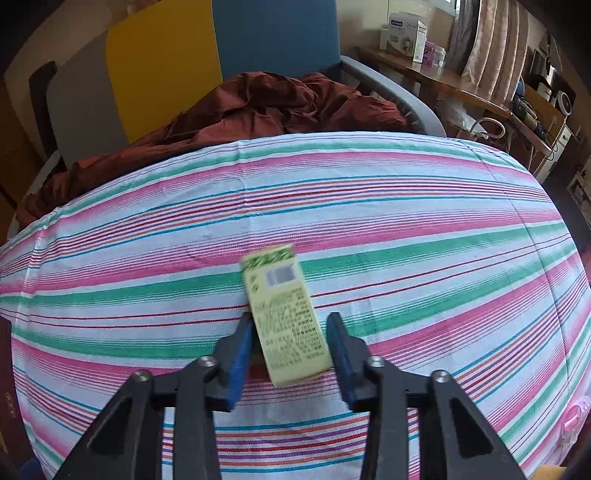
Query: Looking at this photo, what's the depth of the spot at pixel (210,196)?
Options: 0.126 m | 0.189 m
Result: 0.189 m
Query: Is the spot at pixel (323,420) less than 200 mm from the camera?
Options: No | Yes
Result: Yes
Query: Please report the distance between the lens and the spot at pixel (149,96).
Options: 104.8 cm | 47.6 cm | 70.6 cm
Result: 47.6 cm
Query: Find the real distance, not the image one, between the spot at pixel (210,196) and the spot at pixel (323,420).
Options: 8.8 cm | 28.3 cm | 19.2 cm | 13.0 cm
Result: 19.2 cm
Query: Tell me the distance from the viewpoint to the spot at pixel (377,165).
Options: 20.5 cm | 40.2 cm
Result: 20.5 cm
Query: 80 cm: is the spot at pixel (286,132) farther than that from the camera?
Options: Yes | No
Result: No
